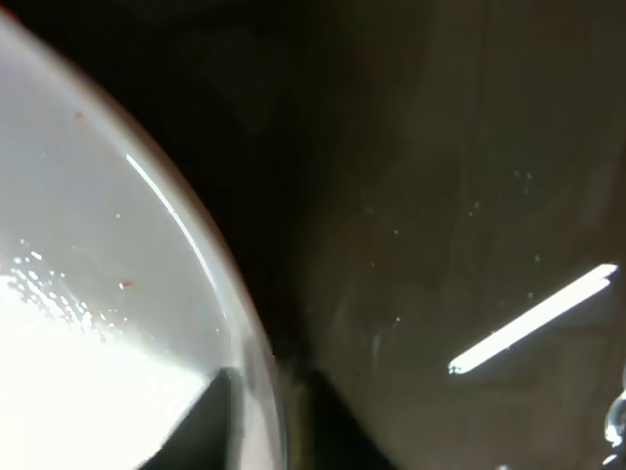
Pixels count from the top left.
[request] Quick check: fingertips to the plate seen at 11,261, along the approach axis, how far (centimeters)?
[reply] 1.7 cm
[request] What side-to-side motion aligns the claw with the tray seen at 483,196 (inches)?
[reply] right by 1.6 in
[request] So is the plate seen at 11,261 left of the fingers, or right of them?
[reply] left
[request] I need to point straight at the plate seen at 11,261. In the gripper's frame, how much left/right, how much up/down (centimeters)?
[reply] left by 6.2 cm, then up by 2.3 cm
